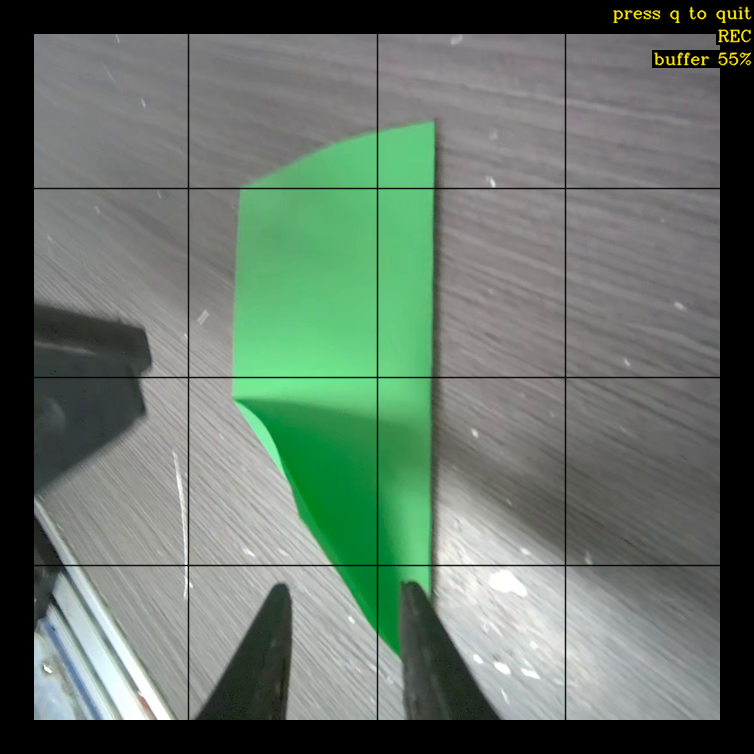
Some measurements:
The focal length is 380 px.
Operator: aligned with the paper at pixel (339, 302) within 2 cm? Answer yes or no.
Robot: no
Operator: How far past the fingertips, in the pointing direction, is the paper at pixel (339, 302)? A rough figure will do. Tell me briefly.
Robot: 10 cm or so.
